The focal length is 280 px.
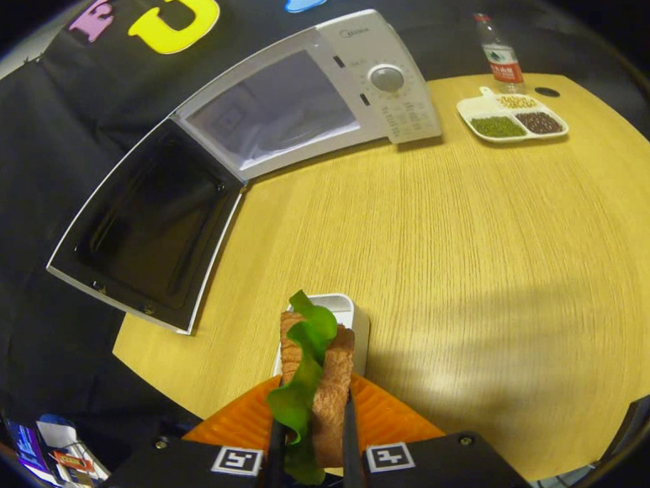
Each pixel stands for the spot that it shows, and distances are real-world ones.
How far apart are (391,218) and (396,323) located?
5.55 inches

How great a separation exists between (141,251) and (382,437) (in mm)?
372

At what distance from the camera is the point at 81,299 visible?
2.086 feet

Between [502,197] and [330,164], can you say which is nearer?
[502,197]

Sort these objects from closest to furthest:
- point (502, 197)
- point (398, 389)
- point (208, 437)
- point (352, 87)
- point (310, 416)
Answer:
1. point (208, 437)
2. point (310, 416)
3. point (398, 389)
4. point (502, 197)
5. point (352, 87)

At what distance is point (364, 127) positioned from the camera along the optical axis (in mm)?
370

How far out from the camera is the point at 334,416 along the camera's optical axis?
0.304ft

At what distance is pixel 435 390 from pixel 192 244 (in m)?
0.39

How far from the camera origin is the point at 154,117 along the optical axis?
2.265ft

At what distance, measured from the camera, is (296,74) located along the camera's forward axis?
13.04 inches

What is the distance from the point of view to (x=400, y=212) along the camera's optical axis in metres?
0.31

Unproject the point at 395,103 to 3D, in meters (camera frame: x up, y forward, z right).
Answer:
(0.207, 0.298, 0.093)

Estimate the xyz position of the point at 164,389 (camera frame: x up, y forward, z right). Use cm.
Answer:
(-26.2, 31.7, -25.8)

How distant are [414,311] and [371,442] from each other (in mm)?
177

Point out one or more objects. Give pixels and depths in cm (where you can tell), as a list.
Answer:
- plastic bottle (498,51)
- small white container (352,312)
- table (491,251): 22.9 cm
- microwave (306,100): 40.1 cm

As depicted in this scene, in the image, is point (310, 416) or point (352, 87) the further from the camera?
point (352, 87)

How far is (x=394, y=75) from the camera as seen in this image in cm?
25.5

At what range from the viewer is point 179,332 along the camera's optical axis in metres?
0.34
